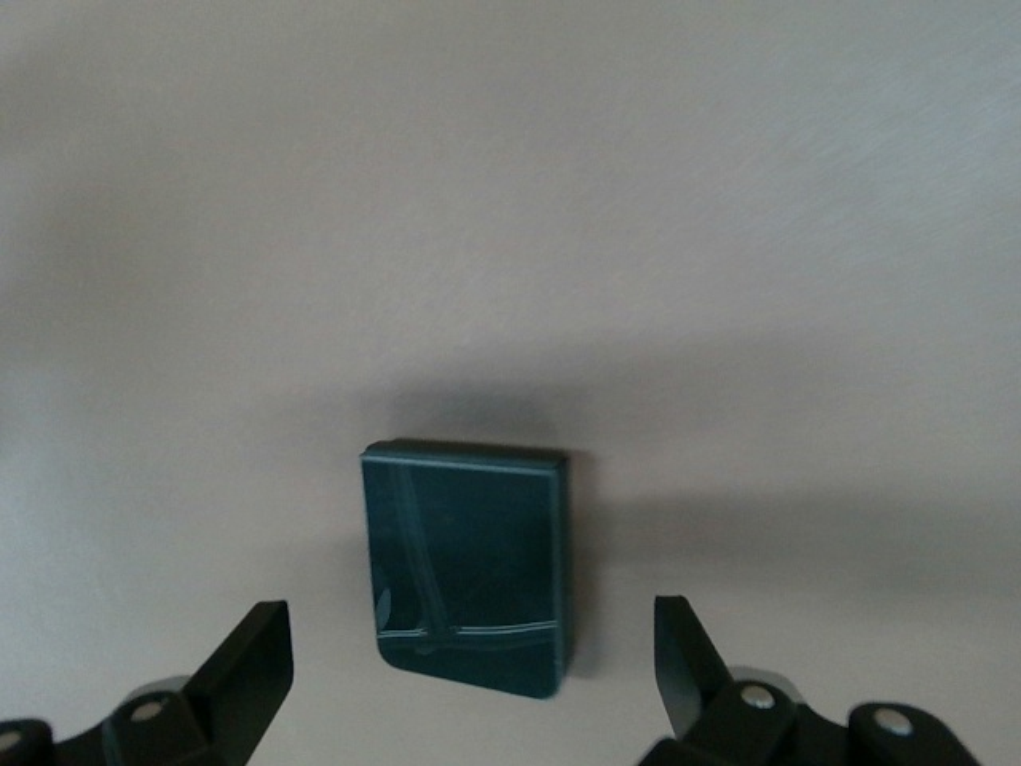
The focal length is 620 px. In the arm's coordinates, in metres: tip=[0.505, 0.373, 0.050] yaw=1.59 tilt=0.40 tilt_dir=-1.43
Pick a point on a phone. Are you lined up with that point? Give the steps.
Phone: at (468, 568)
Spot straight below the gripper: (522, 556)
Offset right in the image ≈ -0.019 m
Offset up in the image ≈ -0.008 m
Image right, in the arm's axes = (cos(yaw), sin(yaw)) = (cos(1.59), sin(1.59)) = (-0.019, 1.000)
Image up, in the arm's axes = (-sin(yaw), cos(yaw)) = (-1.000, -0.019)
Move = offset right * image right + offset up * image up = -0.019 * (-0.019, 1.000) + (-0.008) * (-1.000, -0.019) = (0.008, -0.019) m
Goal = tip + move = (0.505, 0.373) + (0.008, -0.019) = (0.513, 0.354) m
Distance to move = sqrt(0.008^2 + (-0.019)^2) = 0.021 m
Lined up (within 0.02 m)? 0.021 >= 0.02, so no
